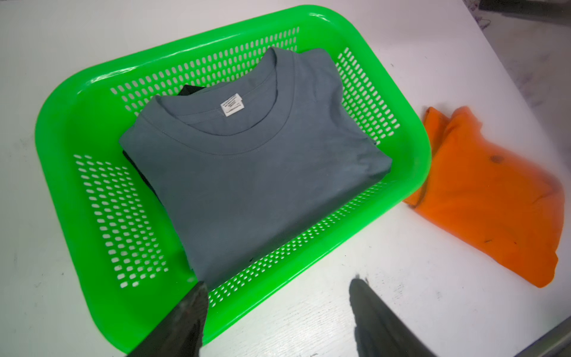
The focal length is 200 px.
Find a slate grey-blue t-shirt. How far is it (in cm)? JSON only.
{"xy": [248, 175], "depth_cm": 25.0}
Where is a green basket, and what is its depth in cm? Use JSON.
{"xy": [135, 275], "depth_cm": 18.7}
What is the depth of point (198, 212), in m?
0.232
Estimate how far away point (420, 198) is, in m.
0.321
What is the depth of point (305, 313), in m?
0.263
